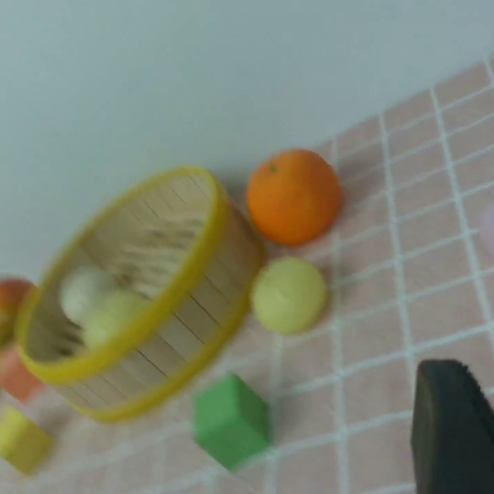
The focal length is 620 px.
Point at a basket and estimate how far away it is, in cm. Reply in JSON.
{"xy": [170, 239], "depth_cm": 53.5}
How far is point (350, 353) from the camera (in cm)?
39.5
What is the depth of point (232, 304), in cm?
47.3
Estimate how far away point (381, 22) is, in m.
0.517
